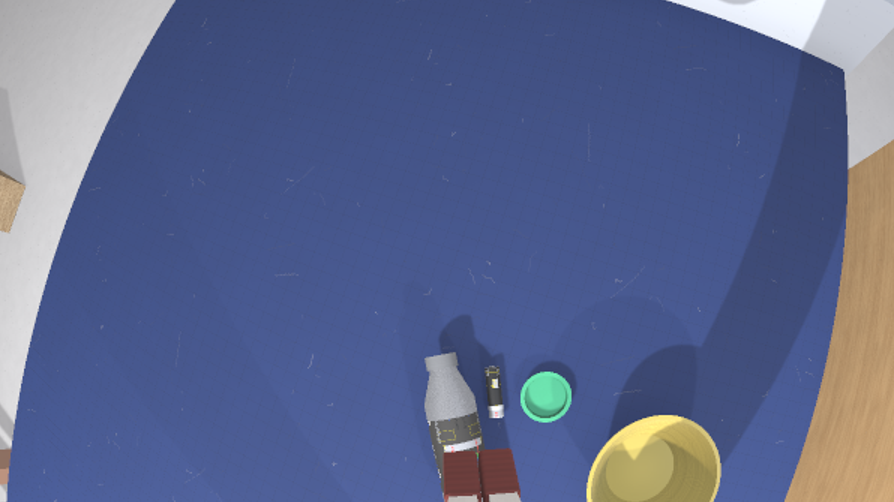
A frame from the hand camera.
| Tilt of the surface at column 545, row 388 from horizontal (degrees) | 0 |
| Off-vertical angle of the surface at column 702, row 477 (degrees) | 21 |
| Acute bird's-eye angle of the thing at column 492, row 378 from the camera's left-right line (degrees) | 84 |
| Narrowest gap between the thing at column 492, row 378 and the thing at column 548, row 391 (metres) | 0.017 |
